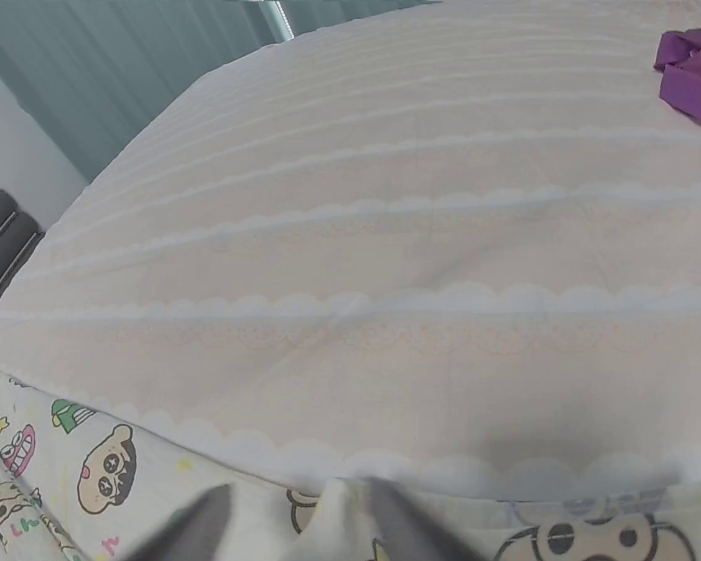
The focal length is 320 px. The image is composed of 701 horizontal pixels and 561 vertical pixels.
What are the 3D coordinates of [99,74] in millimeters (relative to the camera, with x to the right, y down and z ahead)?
(-1244, -1143, 1227)

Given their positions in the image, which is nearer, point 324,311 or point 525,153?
point 324,311

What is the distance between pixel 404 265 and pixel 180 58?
1701 millimetres

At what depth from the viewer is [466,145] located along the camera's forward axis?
0.23 m

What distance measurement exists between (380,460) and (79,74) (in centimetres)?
214.7

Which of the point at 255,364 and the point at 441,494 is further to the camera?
the point at 255,364

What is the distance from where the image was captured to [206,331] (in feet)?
0.57

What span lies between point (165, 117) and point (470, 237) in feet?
2.83

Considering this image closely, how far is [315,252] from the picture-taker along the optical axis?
194 millimetres

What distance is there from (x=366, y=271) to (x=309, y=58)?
62.0cm

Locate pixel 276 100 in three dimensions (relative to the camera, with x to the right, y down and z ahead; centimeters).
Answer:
(-10.0, -26.9, 44.1)

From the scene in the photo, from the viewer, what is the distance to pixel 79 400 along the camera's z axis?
0.16m

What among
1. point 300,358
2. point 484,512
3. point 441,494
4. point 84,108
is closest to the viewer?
point 484,512

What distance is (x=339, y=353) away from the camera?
144 millimetres

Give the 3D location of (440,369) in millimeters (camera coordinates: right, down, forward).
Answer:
(38, 36, 129)

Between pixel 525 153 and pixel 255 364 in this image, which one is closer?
pixel 255 364

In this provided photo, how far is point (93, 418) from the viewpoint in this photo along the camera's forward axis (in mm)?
137

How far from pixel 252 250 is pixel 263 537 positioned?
0.17 meters

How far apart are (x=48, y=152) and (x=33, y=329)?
2074mm

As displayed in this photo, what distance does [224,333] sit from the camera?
0.555 feet

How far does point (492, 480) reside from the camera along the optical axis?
0.10 meters

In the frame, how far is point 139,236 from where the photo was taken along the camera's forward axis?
11.26 inches

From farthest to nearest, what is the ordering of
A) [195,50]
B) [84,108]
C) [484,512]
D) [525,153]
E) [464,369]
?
[84,108]
[195,50]
[525,153]
[464,369]
[484,512]
